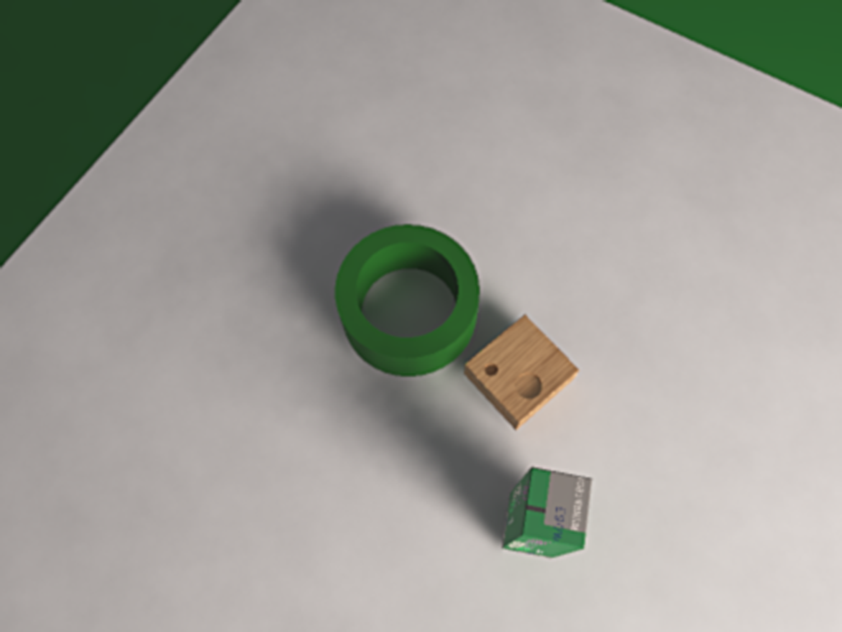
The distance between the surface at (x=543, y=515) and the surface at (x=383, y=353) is 7 inches.
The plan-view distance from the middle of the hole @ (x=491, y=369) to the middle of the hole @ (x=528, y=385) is 1 inch.
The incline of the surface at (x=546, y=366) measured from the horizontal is 0 deg.
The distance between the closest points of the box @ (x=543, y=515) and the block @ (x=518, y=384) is 2 inches.
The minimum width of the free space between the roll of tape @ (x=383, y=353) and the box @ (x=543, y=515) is 4 inches.
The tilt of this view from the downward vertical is 21 deg.
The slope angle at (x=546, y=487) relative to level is 0 deg.
